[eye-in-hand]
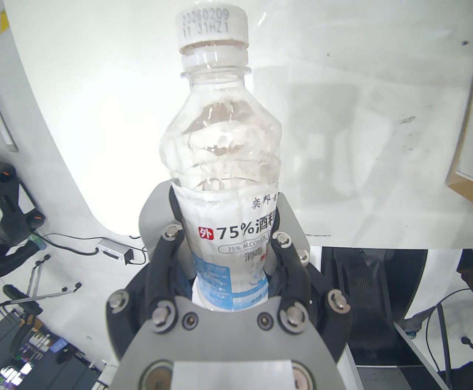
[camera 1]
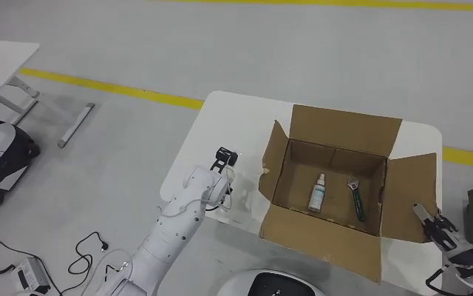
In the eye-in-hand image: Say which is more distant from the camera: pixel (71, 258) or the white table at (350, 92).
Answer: pixel (71, 258)
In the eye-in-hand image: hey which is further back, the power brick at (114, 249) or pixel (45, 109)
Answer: power brick at (114, 249)
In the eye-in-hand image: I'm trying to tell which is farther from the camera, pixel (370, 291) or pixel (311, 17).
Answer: pixel (370, 291)
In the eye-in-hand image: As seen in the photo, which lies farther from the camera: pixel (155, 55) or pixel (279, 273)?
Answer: pixel (155, 55)
